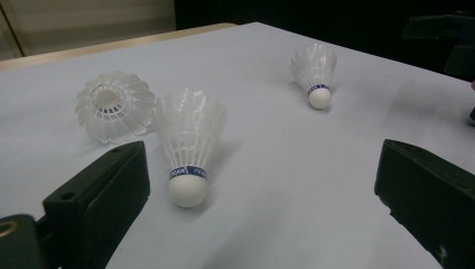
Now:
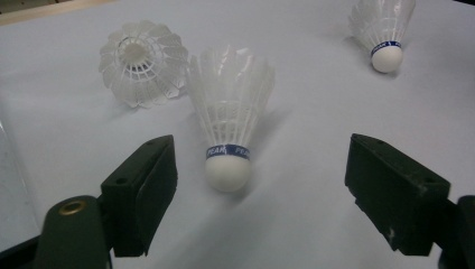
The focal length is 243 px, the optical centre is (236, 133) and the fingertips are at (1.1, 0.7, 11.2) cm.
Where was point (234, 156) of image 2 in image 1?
[192, 175]
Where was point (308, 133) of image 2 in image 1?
[258, 159]
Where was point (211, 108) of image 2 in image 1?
[173, 138]
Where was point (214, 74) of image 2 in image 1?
[175, 111]
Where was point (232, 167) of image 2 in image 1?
[191, 185]
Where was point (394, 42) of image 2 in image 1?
[324, 85]
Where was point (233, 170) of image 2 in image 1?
[192, 187]
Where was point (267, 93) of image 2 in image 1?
[220, 126]
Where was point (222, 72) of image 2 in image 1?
[182, 109]
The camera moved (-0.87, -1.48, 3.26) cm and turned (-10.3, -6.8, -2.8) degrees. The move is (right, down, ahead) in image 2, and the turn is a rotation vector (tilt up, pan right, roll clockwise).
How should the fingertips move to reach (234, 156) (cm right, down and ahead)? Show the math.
Same point in image 1: (192, 175)
Lens distortion: small
Without the rotation = (192, 175) rotated by (10.3, 6.8, 2.8) degrees = (221, 129)
Disparity in y = 129 − 156 = -27 px
Pixels from centre = 129 − 133 = -4 px
Depth = (focal length × move down − pixels from centre × move ahead) ÷ disparity = (243 × (-1.48) − (-4) × 3.26) ÷ (-27) = (-359.64 − (-13.04)) ÷ (-27) = -346.6 ÷ (-27) = 12.8 cm
Right of the camera = (x − centre x) × depth ÷ focal length = (234 − 236) × 12.8 ÷ 243 = -0.1 cm
Down from the camera = (y − centre y) × depth ÷ focal length = (156 − 133) × 12.8 ÷ 243 = 1.2 cm
From the fingertips = (right, down, depth) − fingertips = (-0.1, 1.2, 12.8) − (1.1, 0.7, 11.2) = (-1.2, 0.5, 1.6) cm
Between the fingers? maybe
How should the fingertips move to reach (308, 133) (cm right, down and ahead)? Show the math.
Same point in image 1: (258, 159)
Lens distortion: small
Without the rotation = (258, 159) rotated by (10.3, 6.8, 2.8) degrees = (287, 117)
Disparity in x = 287 − 308 = -21 px
Pixels from centre = 287 − 236 = 51 px
Depth = (focal length × move right − pixels from centre × move ahead) ÷ disparity = (243 × (-0.87) − 51 × 3.26) ÷ (-21) = (-211.41 − 166.26) ÷ (-21) = -377.67 ÷ (-21) = 18.0 cm
Right of the camera = (x − centre x) × depth ÷ focal length = (308 − 236) × 18.0 ÷ 243 = 5.3 cm
Down from the camera = (y − centre y) × depth ÷ focal length = (133 − 133) × 18.0 ÷ 243 = 0.0 cm
From the fingertips = (right, down, depth) − fingertips = (5.3, 0.0, 18.0) − (1.1, 0.7, 11.2) = (4.2, -0.7, 6.8) cm
Between the fingers? no
